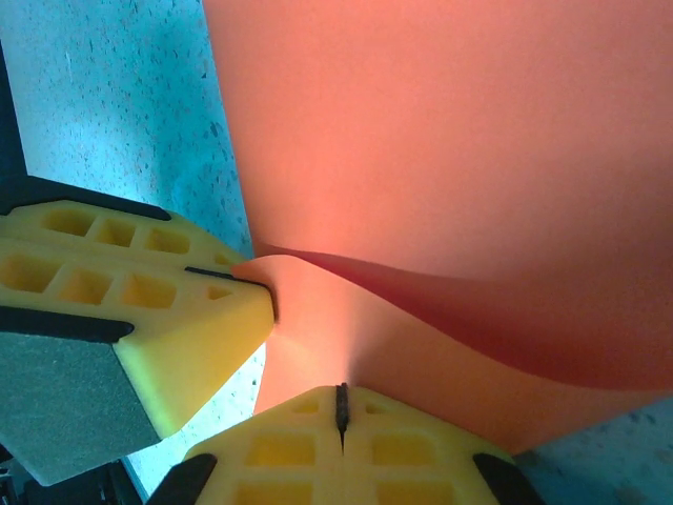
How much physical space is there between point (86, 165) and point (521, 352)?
0.282 meters

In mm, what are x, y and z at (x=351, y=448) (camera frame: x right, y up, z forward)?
(2, -30, 63)

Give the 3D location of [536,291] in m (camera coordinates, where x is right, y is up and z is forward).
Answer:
(0.028, -0.005, 0.059)

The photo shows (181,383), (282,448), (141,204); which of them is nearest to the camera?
(282,448)

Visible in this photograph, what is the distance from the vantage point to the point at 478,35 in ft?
0.192

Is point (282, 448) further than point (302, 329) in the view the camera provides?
No

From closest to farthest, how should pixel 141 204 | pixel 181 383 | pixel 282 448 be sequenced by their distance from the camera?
pixel 282 448 < pixel 181 383 < pixel 141 204

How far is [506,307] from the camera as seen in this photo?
0.063 m

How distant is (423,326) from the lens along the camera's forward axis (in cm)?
7.5

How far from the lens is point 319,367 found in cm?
10.1

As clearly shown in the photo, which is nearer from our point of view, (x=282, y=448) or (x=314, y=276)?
(x=282, y=448)

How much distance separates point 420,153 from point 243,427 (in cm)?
5.6

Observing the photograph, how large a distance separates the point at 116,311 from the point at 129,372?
0.012 metres

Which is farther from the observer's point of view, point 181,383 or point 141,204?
point 141,204

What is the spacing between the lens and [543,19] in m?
0.052

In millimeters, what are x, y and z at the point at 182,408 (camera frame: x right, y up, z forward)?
(-36, -35, 94)

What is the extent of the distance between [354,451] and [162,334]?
45mm

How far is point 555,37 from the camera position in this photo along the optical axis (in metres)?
0.052

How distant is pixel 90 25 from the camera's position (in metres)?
0.198

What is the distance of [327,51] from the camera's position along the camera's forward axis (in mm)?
80

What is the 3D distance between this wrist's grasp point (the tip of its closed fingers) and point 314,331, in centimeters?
1.9

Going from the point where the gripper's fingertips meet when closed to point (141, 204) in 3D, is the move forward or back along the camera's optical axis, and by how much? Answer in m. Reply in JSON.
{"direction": "forward", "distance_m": 0.022}

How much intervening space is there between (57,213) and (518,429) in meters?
0.111

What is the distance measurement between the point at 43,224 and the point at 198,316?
44mm

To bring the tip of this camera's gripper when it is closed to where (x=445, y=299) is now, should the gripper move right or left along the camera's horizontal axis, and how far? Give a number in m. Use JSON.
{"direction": "right", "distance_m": 0.017}

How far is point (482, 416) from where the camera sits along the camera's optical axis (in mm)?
69

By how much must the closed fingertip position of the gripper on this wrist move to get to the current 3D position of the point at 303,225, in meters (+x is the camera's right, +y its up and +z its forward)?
(-0.009, 0.042, 0.003)
